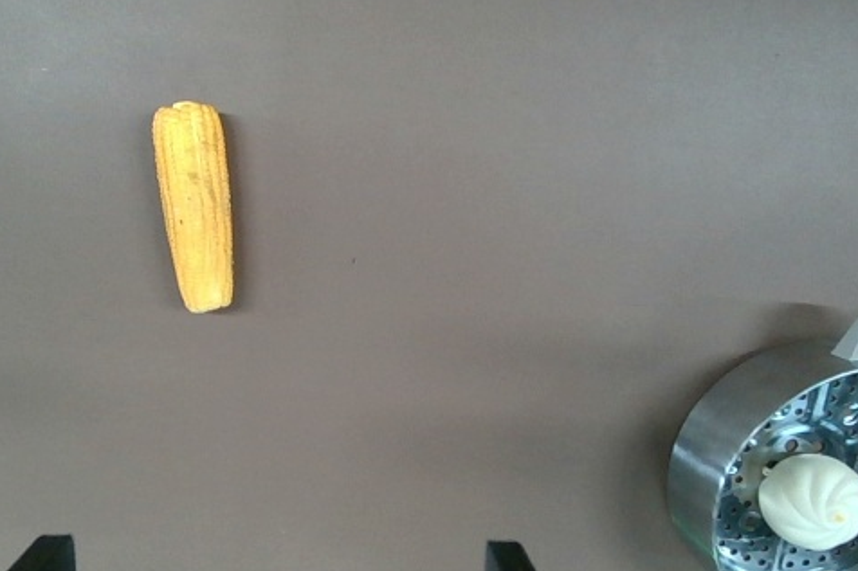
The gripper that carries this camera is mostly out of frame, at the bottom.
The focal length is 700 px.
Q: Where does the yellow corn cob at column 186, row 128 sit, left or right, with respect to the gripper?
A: Left
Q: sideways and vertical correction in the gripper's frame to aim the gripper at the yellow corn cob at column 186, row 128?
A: 3.6 inches to the left and 5.7 inches up
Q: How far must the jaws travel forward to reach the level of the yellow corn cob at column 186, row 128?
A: About 14.0 inches
